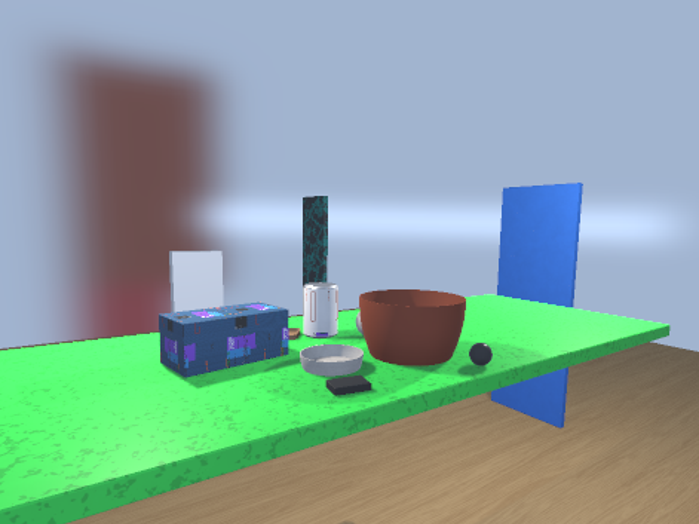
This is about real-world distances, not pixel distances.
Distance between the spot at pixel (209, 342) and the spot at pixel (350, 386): 24.6 cm
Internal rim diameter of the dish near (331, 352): 10.3 cm
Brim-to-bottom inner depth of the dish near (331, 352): 2.1 cm
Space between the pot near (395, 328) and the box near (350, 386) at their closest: 9.7 cm
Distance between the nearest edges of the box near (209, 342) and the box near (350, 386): 17.5 cm
